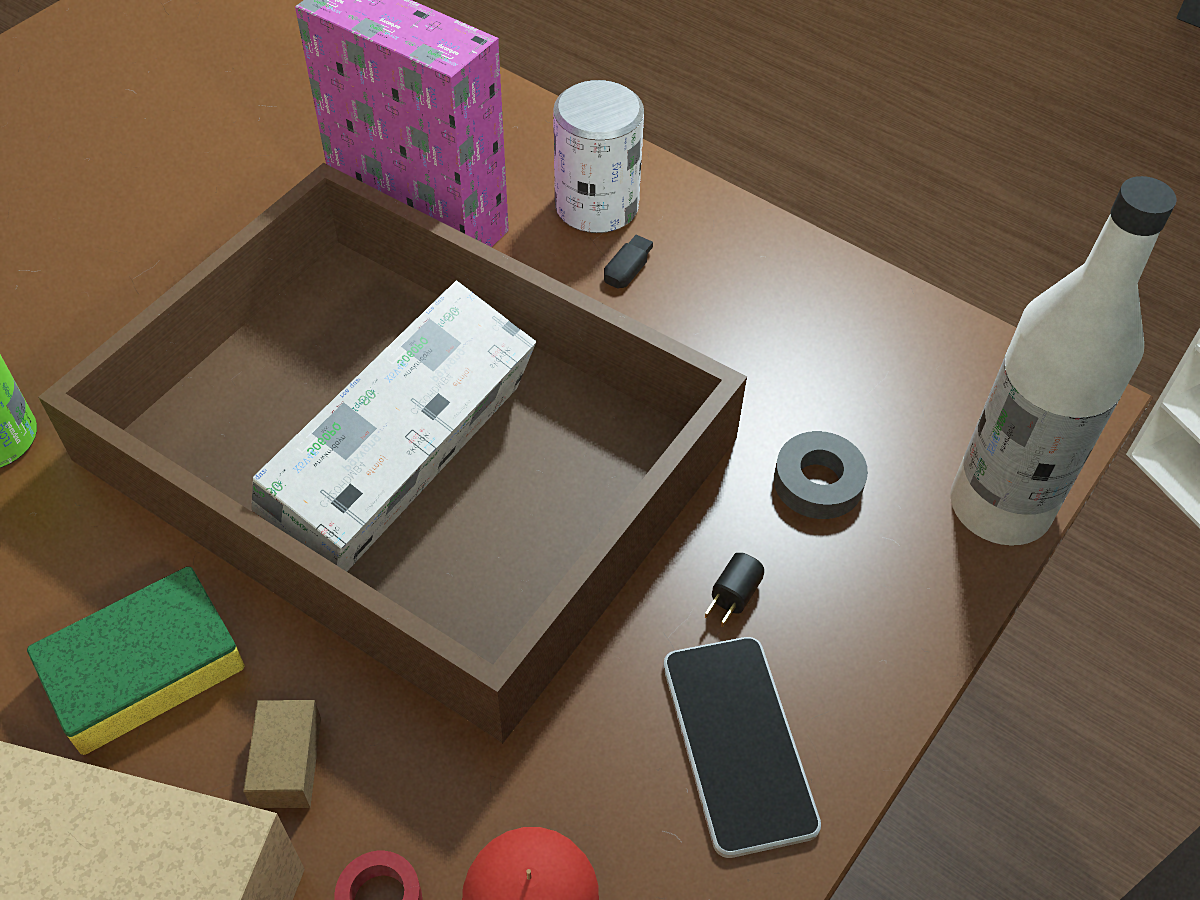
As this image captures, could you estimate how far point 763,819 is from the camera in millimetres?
794

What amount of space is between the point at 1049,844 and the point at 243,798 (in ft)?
3.972

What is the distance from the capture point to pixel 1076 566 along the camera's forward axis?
6.277 feet

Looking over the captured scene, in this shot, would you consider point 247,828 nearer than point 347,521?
Yes

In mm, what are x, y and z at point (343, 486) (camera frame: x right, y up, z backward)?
(-170, -24, -852)

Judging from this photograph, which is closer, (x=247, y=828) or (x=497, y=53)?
(x=247, y=828)

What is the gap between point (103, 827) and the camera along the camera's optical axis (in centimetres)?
69.7

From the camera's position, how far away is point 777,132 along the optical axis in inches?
98.22

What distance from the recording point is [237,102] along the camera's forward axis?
120.9cm

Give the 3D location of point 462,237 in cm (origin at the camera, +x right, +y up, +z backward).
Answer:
(-10.7, 16.6, -100.0)

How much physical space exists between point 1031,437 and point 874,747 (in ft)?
0.740

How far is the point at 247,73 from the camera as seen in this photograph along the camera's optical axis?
1235mm

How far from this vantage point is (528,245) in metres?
1.102

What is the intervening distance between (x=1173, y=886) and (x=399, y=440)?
0.957m

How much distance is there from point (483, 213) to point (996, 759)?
1.105 metres

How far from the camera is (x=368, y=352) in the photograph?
102.2 centimetres

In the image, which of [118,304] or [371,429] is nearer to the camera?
[371,429]
